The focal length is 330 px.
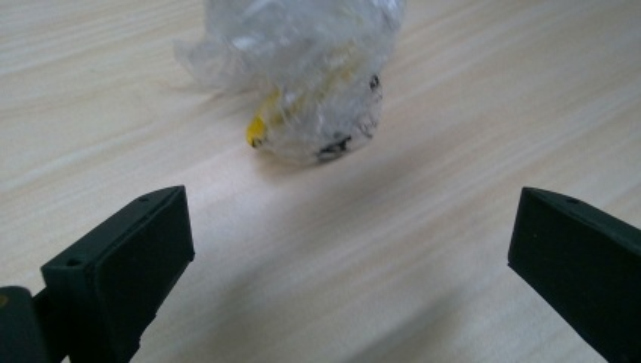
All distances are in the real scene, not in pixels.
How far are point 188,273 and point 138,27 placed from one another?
0.135 meters

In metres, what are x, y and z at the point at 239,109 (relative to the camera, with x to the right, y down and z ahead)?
(-0.036, -0.032, 0.146)

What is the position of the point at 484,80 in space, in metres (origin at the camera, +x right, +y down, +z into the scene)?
(0.078, -0.048, 0.156)

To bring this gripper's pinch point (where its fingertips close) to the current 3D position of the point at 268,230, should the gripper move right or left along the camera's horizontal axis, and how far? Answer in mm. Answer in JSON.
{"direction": "left", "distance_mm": 29}

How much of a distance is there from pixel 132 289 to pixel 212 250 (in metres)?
0.053

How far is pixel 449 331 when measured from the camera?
10.5 cm

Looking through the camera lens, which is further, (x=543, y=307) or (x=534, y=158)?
(x=534, y=158)

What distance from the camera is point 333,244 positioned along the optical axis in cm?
11.8

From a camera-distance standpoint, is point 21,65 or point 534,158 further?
point 21,65

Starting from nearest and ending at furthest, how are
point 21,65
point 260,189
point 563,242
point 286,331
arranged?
point 563,242, point 286,331, point 260,189, point 21,65

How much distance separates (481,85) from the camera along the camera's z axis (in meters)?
0.155

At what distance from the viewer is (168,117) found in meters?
0.144

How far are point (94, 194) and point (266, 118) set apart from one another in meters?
0.074

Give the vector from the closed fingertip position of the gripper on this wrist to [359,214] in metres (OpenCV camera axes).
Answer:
(0.005, 0.005, 0.010)

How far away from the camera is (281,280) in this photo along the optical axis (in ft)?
0.368

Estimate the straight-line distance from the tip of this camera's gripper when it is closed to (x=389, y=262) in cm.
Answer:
2.6

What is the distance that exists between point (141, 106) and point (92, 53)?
0.154 ft

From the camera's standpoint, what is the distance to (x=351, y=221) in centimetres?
12.2

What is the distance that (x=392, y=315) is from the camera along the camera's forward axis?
0.107m

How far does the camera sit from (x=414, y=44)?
0.167 meters

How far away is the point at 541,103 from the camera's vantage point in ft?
0.491

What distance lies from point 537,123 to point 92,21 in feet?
0.743

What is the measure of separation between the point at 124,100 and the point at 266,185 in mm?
80

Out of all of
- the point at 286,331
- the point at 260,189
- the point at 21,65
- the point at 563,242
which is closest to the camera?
the point at 563,242

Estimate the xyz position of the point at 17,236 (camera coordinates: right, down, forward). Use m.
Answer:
(-0.110, 0.020, 0.118)

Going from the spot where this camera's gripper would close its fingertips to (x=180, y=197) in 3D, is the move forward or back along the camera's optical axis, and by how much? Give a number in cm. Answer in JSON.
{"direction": "back", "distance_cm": 3.2}

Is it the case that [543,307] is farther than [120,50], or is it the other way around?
[120,50]
